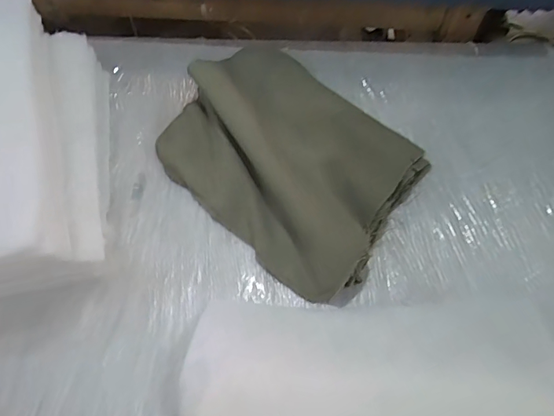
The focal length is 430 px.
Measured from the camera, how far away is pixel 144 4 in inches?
40.31

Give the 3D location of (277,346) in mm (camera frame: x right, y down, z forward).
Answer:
(1, 187, 580)

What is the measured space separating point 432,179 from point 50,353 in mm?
701

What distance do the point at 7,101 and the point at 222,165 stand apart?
345mm

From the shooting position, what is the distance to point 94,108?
0.792 m

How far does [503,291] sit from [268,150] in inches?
17.53

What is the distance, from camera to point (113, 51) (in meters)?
0.999

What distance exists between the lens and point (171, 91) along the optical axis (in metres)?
0.940

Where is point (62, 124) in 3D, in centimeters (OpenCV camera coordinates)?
(-37.1, -14.4, 73.7)

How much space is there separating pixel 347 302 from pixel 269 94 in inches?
16.98

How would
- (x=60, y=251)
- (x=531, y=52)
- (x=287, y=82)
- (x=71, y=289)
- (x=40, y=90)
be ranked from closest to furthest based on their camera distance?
(x=60, y=251) → (x=71, y=289) → (x=40, y=90) → (x=287, y=82) → (x=531, y=52)

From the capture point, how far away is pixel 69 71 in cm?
80.6

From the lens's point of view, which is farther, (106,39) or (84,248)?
(106,39)

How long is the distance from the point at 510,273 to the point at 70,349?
0.706m

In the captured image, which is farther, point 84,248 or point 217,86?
point 217,86

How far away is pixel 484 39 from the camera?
191.4cm

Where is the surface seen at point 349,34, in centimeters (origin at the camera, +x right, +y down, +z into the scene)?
(35.0, -83.4, 208.5)

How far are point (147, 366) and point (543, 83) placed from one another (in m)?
0.959

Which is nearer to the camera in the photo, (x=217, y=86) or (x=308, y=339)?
(x=308, y=339)

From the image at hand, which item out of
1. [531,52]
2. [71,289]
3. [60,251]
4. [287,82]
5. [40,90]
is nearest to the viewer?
[60,251]

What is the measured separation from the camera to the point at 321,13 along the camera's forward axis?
1.022m

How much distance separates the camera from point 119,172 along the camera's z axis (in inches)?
31.38

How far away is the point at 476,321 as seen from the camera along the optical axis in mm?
656
